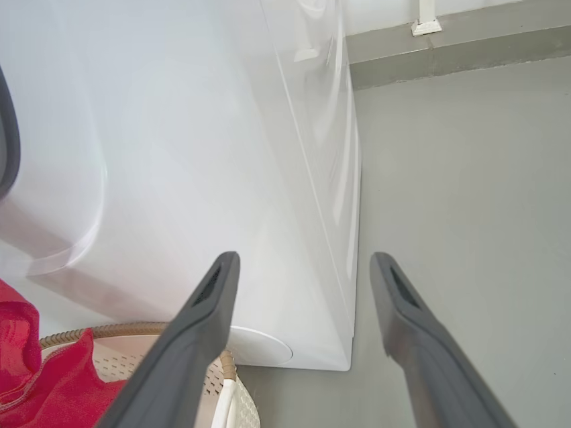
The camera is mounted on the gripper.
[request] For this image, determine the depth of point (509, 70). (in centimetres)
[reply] 72.2 cm from the camera.
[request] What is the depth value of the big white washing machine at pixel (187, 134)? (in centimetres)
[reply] I'd say 16.3 cm.
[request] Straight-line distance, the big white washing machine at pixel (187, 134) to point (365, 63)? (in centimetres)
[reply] Best guess: 76.5 cm.
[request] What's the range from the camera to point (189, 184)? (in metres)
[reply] Point (189, 184) sits about 0.188 m away.
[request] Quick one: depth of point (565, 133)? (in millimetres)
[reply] 540 mm from the camera.
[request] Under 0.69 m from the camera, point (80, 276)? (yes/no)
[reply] yes
